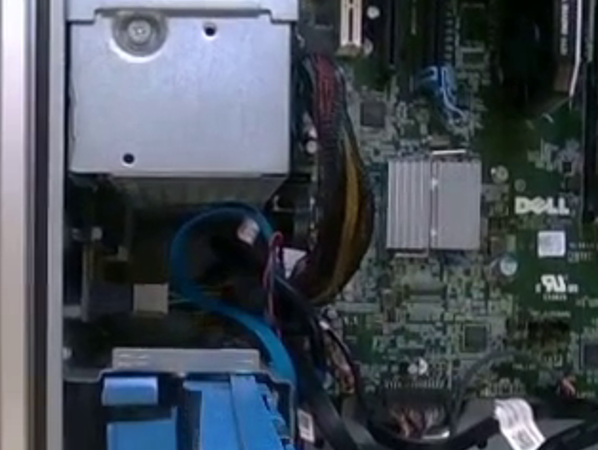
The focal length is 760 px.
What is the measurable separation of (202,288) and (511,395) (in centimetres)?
17.2

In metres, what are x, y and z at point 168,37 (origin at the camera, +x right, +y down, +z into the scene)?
(-0.037, -0.053, 0.218)

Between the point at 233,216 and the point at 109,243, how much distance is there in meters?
0.05

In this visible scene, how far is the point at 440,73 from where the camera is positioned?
1.215ft

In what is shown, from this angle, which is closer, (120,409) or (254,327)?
(120,409)

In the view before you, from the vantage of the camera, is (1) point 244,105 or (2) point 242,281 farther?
(2) point 242,281

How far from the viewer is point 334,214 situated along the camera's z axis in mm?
290

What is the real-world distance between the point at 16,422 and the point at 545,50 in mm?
291

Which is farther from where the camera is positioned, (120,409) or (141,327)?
(141,327)

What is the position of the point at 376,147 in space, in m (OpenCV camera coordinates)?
(0.035, -0.035, 0.372)

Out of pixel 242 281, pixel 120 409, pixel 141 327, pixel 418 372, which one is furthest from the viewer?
pixel 418 372

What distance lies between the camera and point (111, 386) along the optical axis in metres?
0.21

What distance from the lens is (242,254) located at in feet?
0.99

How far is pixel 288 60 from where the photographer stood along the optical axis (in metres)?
0.22

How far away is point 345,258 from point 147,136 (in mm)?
106

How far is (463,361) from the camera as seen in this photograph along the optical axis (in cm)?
37.1

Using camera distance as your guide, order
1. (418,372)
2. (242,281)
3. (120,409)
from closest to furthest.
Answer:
1. (120,409)
2. (242,281)
3. (418,372)

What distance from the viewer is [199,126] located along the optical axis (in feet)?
0.71

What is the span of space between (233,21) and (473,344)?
8.47 inches

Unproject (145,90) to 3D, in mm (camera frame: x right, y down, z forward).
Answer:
(-44, -38, 216)

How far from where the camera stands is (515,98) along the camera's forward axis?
35.2cm

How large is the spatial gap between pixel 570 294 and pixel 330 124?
6.47 inches

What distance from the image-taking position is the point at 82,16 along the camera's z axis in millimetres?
213
